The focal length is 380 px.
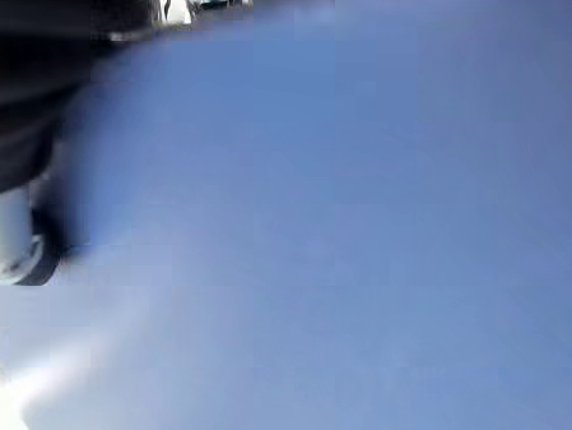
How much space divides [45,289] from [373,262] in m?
0.09

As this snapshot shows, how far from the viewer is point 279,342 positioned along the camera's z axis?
0.277ft

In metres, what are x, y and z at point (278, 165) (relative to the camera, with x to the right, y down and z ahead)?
(-0.001, -0.008, 0.063)

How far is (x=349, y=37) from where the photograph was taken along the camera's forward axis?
5.0cm

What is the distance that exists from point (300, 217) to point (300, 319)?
0.02 m

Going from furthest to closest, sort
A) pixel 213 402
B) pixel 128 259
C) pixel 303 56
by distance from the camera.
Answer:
1. pixel 213 402
2. pixel 128 259
3. pixel 303 56

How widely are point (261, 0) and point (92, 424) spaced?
6.24 inches

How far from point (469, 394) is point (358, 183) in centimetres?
5.5

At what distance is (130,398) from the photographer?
125 millimetres

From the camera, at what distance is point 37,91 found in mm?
60

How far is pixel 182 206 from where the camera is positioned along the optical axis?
7.2 centimetres

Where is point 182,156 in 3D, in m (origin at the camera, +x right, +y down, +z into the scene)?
(-0.018, -0.010, 0.065)

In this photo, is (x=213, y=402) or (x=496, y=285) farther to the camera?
(x=213, y=402)

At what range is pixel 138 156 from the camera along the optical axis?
0.220ft

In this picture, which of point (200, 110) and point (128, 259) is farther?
point (128, 259)

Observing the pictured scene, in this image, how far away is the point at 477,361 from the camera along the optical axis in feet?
0.26

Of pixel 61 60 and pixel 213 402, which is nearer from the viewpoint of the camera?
pixel 61 60

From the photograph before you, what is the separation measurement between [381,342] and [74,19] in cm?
7.8

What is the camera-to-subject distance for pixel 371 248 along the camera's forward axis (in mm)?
67

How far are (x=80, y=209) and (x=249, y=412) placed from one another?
2.80 inches

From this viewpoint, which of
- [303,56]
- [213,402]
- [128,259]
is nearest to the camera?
[303,56]

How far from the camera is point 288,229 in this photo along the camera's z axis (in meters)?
0.07

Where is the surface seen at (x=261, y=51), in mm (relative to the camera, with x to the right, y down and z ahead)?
(-3, -23, 54)
